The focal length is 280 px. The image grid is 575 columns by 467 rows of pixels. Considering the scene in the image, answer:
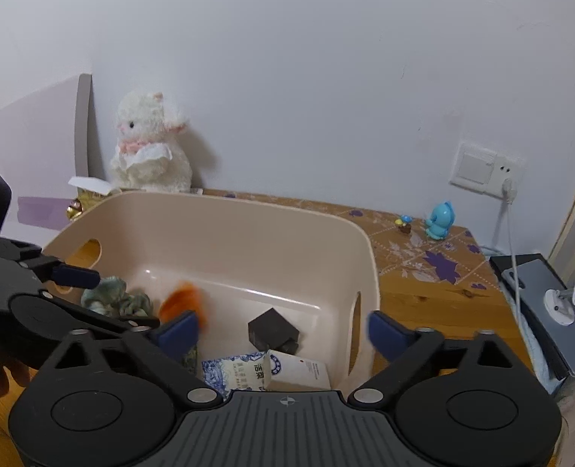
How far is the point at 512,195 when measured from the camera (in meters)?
0.429

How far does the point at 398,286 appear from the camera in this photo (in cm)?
36.3

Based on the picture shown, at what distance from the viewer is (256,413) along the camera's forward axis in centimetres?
5.0

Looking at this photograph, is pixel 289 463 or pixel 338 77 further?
pixel 338 77

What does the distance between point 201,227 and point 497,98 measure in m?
0.552

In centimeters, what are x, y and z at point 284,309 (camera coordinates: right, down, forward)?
(-0.3, 8.6, 31.4)

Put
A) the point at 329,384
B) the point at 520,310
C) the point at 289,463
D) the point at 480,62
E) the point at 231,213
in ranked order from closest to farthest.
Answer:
1. the point at 289,463
2. the point at 329,384
3. the point at 231,213
4. the point at 480,62
5. the point at 520,310

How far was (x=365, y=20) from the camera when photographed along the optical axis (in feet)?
1.178

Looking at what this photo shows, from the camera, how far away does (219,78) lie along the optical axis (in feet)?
1.484

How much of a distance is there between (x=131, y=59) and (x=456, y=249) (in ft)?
2.417

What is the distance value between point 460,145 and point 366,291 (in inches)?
16.34

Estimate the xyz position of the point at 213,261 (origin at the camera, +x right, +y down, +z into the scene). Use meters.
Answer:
(-0.087, 0.033, 0.324)

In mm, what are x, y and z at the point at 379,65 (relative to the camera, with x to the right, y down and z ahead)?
(154, -287, 400)

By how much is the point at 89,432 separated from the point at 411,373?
7.8 centimetres

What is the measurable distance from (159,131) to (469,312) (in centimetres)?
55.9

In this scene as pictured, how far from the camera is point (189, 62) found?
43.8 cm

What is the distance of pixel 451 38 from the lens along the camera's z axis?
34.0cm

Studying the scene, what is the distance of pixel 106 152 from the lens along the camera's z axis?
22.19 inches

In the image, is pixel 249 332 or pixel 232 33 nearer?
pixel 249 332

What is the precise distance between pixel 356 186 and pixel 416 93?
0.214m

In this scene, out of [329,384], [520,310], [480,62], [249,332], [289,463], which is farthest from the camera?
[520,310]

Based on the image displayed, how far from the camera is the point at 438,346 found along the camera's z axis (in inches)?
2.98
